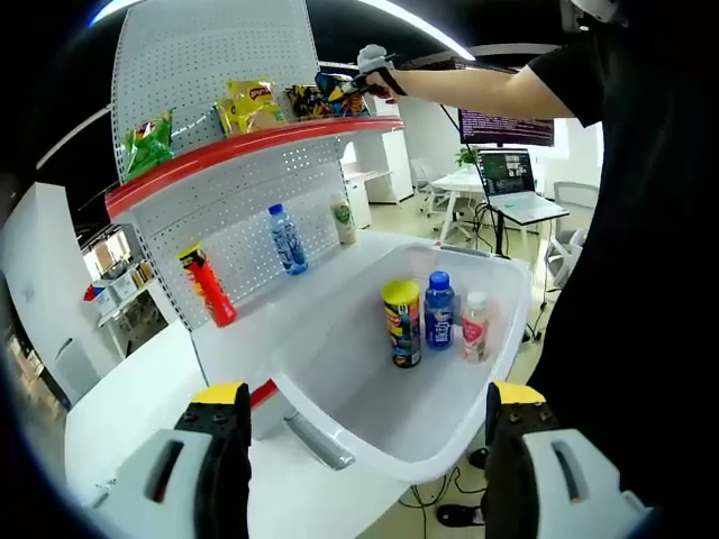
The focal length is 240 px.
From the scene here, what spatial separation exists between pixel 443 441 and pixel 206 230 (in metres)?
0.736

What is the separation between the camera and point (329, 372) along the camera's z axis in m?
0.422

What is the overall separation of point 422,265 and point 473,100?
1.241 feet

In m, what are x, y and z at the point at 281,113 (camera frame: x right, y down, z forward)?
(-0.185, -0.343, 0.403)

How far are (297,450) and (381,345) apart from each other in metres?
0.306

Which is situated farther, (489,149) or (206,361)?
(489,149)

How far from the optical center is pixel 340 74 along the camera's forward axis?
1.562 ft

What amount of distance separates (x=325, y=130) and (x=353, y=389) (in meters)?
0.537

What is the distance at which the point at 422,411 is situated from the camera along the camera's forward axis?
40.9 centimetres

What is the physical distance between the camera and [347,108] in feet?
1.638

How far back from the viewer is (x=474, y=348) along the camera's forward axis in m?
0.452

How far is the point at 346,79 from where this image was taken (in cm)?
47.9

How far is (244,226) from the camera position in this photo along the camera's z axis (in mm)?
602

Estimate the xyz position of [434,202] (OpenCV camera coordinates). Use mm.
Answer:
(820, -862, 2738)

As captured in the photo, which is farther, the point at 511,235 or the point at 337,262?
the point at 511,235

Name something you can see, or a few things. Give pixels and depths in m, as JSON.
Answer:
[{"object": "can", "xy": [402, 323], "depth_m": 0.435}, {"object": "shopping basket", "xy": [337, 370], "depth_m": 0.436}, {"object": "blue-labelled bottle", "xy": [437, 312], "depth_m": 0.461}]

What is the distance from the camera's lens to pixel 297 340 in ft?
1.192

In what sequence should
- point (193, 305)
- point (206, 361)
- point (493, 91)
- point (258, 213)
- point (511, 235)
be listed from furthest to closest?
point (511, 235) > point (258, 213) > point (193, 305) > point (206, 361) > point (493, 91)
